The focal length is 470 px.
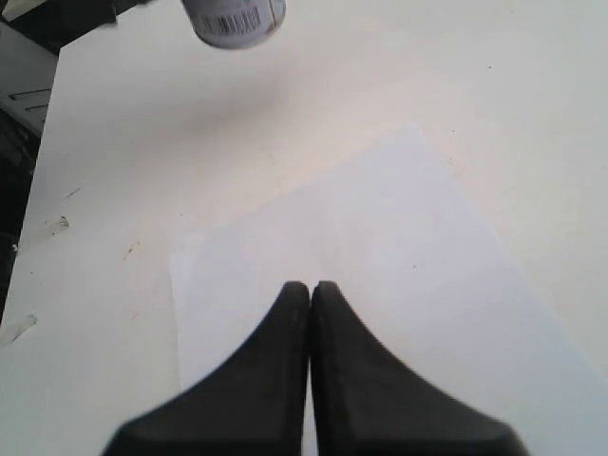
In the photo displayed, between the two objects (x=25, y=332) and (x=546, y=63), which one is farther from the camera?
(x=25, y=332)

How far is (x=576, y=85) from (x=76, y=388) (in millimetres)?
416

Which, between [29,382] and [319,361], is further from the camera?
[29,382]

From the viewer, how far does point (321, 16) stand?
0.52 meters

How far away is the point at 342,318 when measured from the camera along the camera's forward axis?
0.10m

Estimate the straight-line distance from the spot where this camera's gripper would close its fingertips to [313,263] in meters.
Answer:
0.20

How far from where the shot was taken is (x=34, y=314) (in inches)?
16.42

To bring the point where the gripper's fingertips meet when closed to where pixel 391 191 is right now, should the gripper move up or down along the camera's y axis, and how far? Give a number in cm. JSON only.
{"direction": "up", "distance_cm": 4.6}

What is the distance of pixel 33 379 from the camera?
37.2 centimetres

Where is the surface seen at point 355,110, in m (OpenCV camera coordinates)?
(0.045, -0.085, 0.403)

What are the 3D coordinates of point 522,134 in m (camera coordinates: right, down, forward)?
(0.148, -0.051, 0.319)

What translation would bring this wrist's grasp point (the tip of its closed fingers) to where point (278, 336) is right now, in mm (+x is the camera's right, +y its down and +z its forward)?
(-6, -10, -33)

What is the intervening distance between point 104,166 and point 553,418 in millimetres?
469

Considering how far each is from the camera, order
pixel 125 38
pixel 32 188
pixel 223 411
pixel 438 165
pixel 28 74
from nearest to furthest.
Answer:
pixel 223 411, pixel 438 165, pixel 32 188, pixel 125 38, pixel 28 74

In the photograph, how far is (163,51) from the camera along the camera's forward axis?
24.73 inches

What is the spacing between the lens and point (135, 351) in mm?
346

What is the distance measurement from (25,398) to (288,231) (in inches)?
9.48

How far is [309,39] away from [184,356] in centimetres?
34.5

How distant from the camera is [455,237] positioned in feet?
0.96

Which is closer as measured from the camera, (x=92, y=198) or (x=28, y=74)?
(x=92, y=198)

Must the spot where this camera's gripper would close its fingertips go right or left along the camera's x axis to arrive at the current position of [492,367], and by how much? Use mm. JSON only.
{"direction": "right", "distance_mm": 95}

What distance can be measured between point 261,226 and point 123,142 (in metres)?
0.26

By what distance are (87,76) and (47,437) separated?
1.680 ft

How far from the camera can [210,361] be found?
1.019 feet

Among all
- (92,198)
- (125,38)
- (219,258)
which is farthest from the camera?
(125,38)

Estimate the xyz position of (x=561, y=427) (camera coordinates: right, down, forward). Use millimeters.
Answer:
(118, 100, 215)

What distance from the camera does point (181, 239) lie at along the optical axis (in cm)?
39.5
